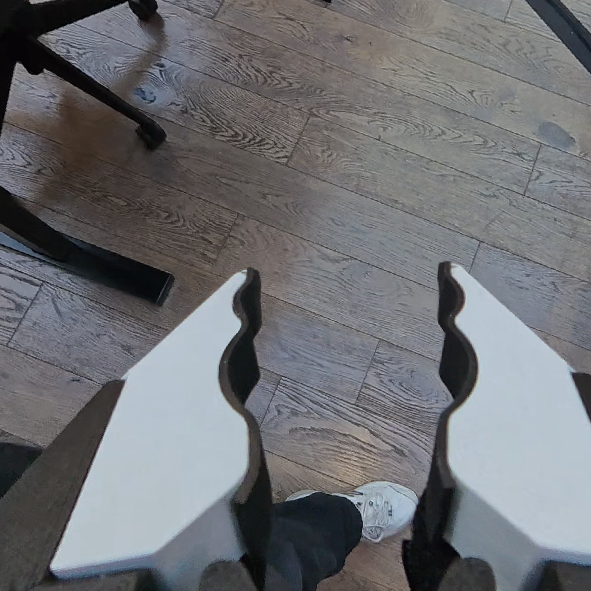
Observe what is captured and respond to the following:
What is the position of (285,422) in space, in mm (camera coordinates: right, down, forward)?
(-15, 291, 1088)

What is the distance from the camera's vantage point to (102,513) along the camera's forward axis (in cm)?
7.0

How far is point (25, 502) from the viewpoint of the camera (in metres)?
0.074

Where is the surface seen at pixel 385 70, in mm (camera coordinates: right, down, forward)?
(257, -615, 1312)

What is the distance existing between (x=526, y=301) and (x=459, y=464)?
3.886ft

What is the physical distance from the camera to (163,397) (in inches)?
3.56

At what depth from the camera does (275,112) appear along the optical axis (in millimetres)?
1297

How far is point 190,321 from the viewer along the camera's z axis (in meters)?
0.112

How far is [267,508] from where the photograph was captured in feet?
0.266

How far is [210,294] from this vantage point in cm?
117.8

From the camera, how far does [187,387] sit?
92 millimetres

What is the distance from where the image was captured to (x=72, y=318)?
3.878 feet

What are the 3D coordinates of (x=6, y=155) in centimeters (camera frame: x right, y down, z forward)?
(-70.3, -34.4, 130.7)
